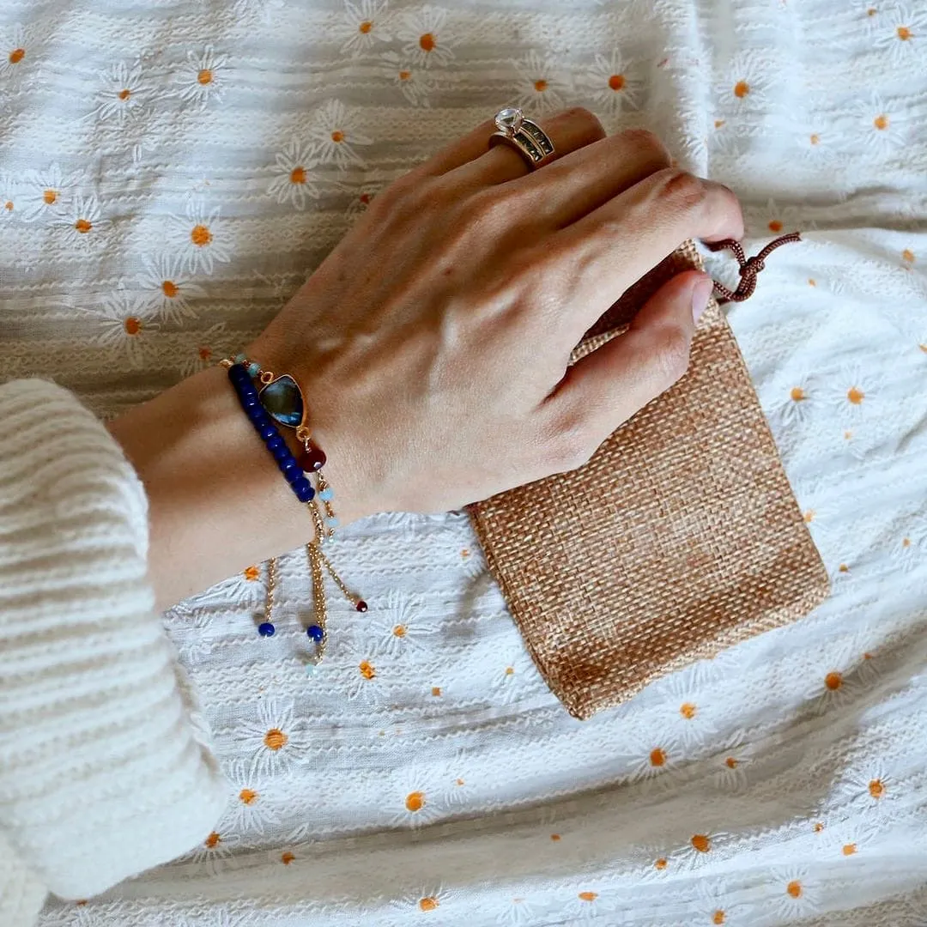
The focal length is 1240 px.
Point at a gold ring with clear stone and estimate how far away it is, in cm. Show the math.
Pixel: (522, 136)
Edges: (496, 115), (549, 159)
Size in the image = √((549 − 496)² + (159 − 115)²) = 69 px
True size ≈ 2.1 cm
Distance from the camera = focal length × true size ÷ size in the image = 1240 × 2.1 ÷ 69 = 37.7 cm
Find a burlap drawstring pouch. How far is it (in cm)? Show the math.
Pixel: (657, 532)
Edges: (567, 706), (742, 358)
Size in the image = √((742 − 567)² + (706 − 358)²) = 390 px
True size ≈ 11.9 cm
Distance from the camera = focal length × true size ÷ size in the image = 1240 × 11.9 ÷ 390 = 37.8 cm
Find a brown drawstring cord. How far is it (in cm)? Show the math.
Pixel: (748, 266)
Edges: (717, 300), (796, 232)
Size in the image = √((796 − 717)² + (300 − 232)²) = 104 px
True size ≈ 3.2 cm
Distance from the camera = focal length × true size ÷ size in the image = 1240 × 3.2 ÷ 104 = 38.2 cm
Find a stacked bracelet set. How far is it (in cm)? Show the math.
Pixel: (299, 479)
Edges: (255, 362), (319, 660)
Size in the image = √((319 − 255)² + (660 − 362)²) = 305 px
True size ≈ 8.6 cm
Distance from the camera = focal length × true size ÷ size in the image = 1240 × 8.6 ÷ 305 = 35.0 cm
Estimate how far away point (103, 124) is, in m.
0.395
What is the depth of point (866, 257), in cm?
41.2
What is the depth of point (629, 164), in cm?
36.1
